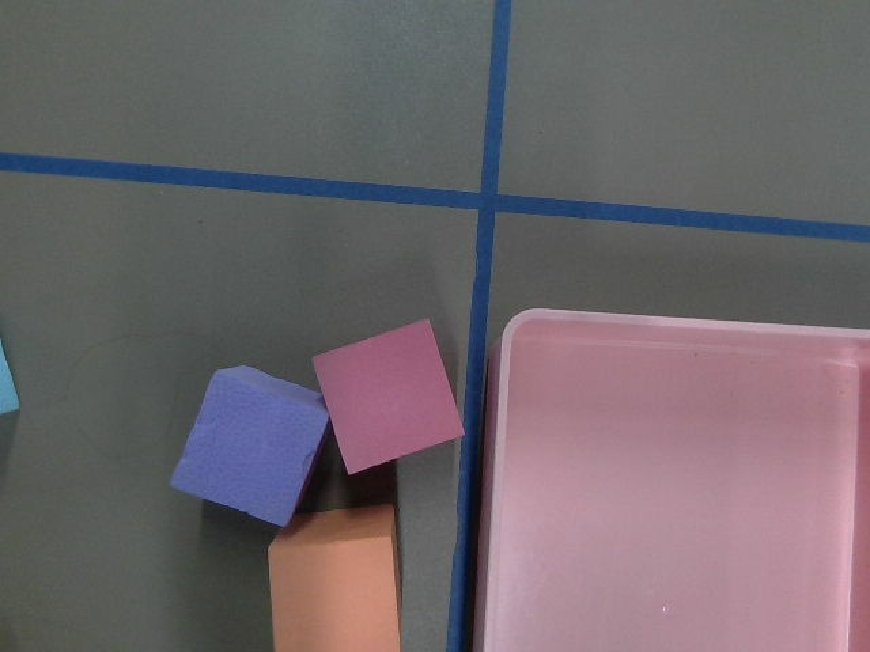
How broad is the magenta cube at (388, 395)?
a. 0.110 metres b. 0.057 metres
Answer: b
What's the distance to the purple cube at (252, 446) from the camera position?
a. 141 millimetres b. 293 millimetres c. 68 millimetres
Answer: b
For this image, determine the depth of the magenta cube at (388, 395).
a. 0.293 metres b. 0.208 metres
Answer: a
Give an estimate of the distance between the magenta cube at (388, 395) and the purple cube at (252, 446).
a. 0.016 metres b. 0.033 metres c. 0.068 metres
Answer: c
